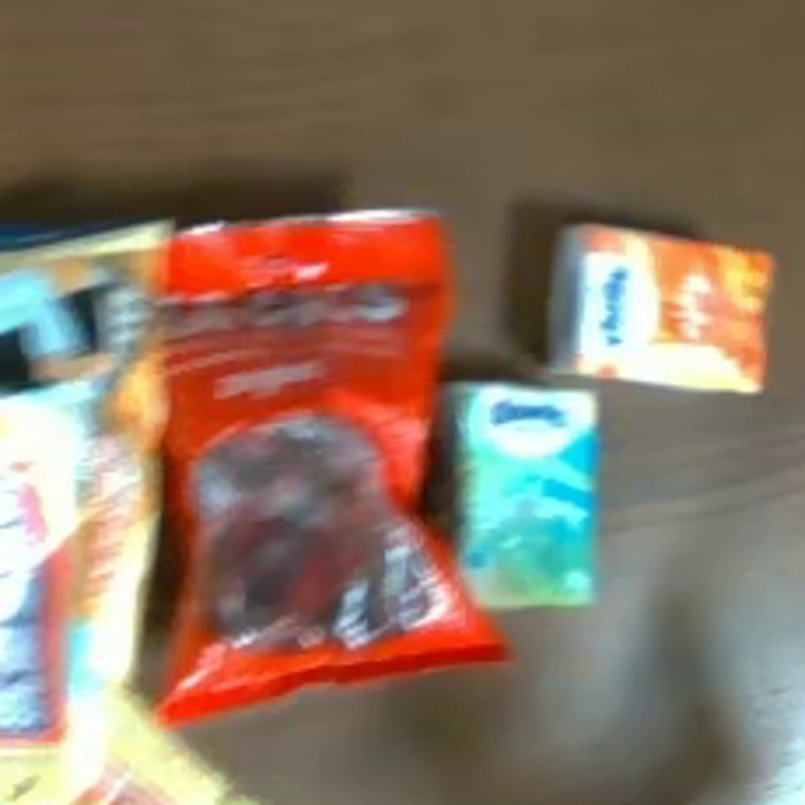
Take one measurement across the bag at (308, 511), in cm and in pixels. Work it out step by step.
Physical span ≈ 14.3 cm
Endpoints: (267, 225), (332, 679)
Span in the image = √((332 − 267)² + (679 − 225)²) = 459 px
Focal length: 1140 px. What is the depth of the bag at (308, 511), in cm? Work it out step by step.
Distance from the camera = focal length × physical span / span in the image = 1140 × 14.3 / 459 = 35.5 cm
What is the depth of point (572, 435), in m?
0.392
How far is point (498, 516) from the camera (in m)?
0.380
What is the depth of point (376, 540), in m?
0.348
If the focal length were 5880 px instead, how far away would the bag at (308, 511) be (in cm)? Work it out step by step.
Distance from the camera = focal length × physical span / span in the image = 5880 × 14.3 / 459 = 183.2 cm
